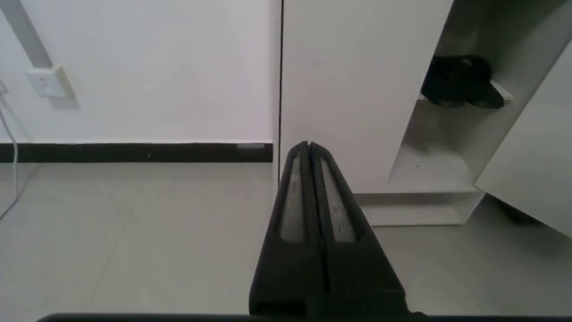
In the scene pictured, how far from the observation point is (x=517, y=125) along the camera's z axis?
2.149 ft

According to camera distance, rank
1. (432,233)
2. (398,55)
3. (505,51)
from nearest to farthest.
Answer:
(398,55) → (505,51) → (432,233)

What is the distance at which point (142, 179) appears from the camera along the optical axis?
982 mm

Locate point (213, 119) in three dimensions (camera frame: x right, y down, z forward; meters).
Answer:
(-0.233, -0.145, 0.959)

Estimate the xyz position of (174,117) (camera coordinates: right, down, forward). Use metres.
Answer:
(-0.356, -0.150, 0.949)

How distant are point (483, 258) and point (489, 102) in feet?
1.483

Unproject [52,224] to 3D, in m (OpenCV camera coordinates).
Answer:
(-0.691, 0.183, 0.860)

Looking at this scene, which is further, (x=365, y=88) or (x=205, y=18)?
(x=205, y=18)

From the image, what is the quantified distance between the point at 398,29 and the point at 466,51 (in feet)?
1.616

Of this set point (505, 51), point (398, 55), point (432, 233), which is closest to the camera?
point (398, 55)

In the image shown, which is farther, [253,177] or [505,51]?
[253,177]

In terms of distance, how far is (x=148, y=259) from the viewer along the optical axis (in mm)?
787

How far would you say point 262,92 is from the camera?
904 mm

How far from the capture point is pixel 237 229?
862 millimetres

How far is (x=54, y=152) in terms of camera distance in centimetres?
100.8

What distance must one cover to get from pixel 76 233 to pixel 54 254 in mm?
72

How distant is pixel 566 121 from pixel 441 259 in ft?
1.453

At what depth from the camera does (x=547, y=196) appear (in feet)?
2.214

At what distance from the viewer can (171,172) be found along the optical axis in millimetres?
1002

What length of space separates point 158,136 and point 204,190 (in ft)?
0.818

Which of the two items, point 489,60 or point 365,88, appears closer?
point 365,88

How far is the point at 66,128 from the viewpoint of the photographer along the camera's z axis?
0.962 metres

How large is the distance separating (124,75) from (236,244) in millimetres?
593
